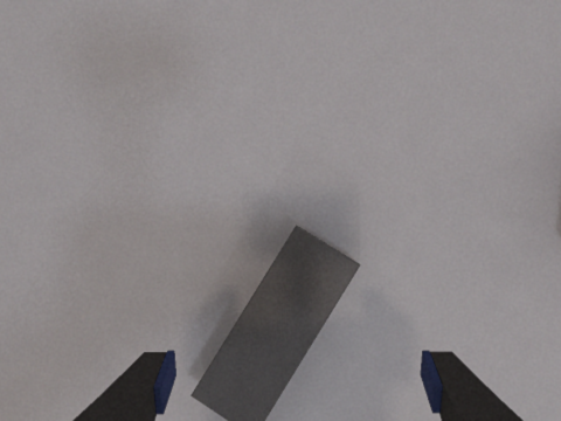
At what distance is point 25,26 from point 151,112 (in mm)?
116

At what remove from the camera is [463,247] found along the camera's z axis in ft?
1.300

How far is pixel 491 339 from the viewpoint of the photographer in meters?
0.390

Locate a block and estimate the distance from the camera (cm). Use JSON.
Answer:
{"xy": [276, 329], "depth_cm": 37.1}

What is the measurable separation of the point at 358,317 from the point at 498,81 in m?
0.188

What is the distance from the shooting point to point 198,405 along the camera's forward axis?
1.345ft

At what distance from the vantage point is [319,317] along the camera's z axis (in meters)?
0.369

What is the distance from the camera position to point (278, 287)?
373mm

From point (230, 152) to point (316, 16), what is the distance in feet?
0.373

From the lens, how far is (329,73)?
415 millimetres

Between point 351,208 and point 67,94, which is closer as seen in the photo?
point 351,208

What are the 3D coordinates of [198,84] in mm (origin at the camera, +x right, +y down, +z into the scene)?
(-59, -90, 426)

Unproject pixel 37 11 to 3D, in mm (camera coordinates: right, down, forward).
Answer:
(-178, -146, 444)

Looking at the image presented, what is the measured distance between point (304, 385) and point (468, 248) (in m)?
0.145

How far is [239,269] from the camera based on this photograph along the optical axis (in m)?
0.413

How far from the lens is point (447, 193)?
40.0 centimetres
